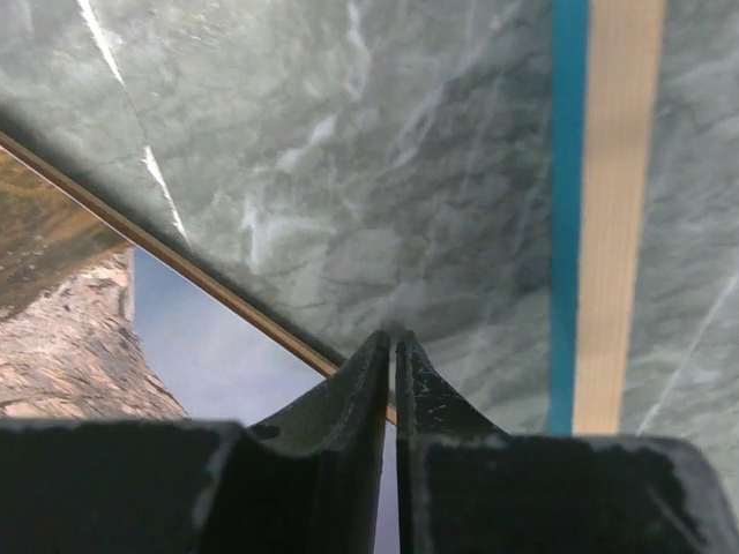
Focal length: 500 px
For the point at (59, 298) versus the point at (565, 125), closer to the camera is the point at (565, 125).
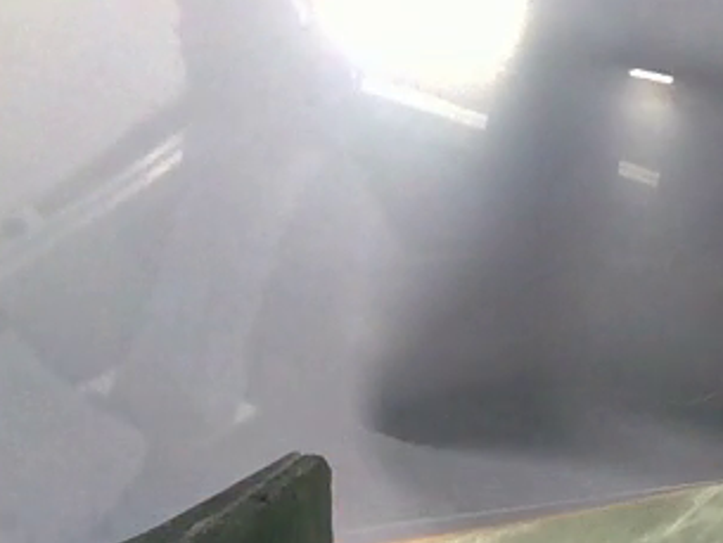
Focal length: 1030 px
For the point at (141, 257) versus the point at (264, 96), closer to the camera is the point at (264, 96).
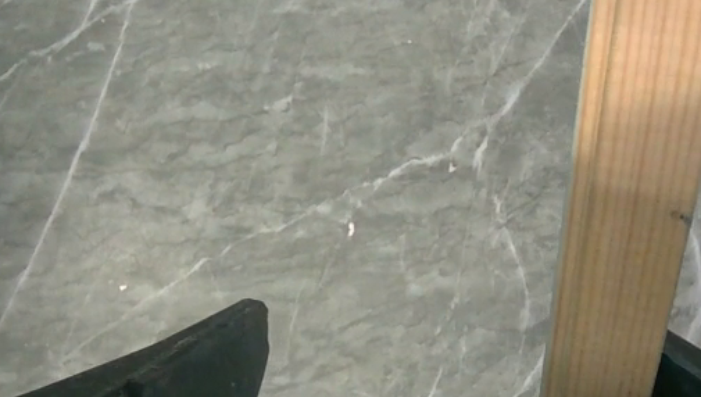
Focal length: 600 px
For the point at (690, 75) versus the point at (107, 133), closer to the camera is the point at (690, 75).
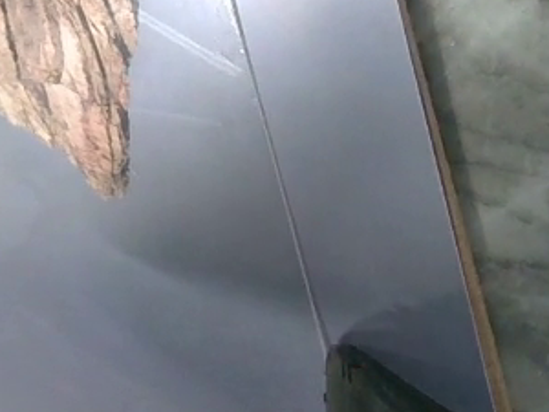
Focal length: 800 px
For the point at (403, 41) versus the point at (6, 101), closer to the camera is the point at (403, 41).
